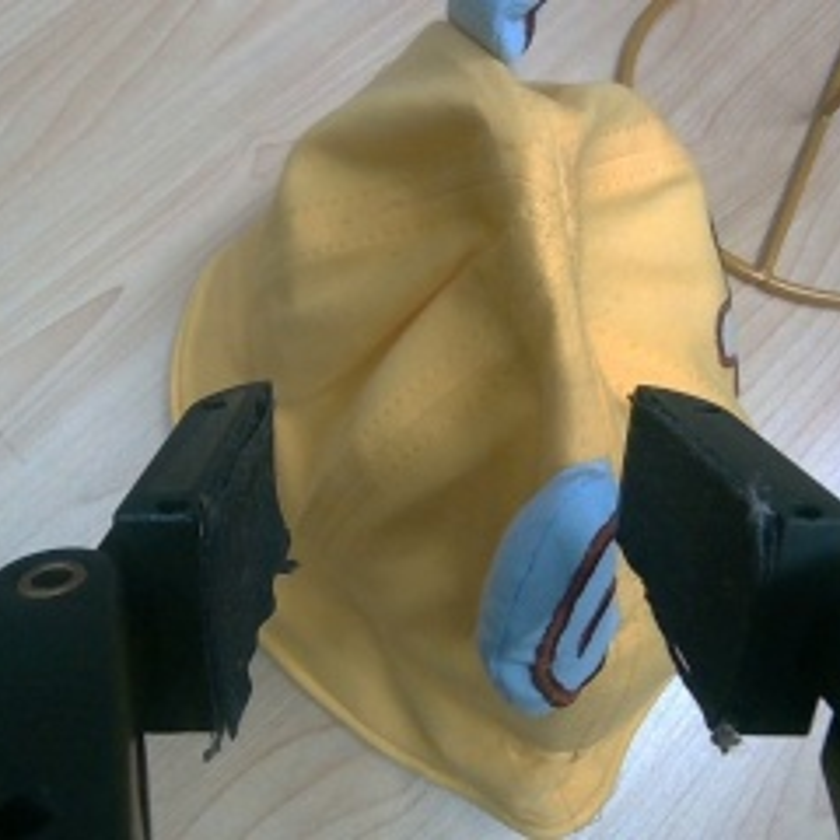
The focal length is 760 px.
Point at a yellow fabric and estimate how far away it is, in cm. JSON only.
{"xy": [470, 281], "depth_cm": 15.7}
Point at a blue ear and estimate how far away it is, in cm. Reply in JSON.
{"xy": [547, 610], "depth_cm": 12.0}
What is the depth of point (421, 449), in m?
0.161
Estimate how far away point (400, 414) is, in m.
0.161
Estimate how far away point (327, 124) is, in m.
0.183
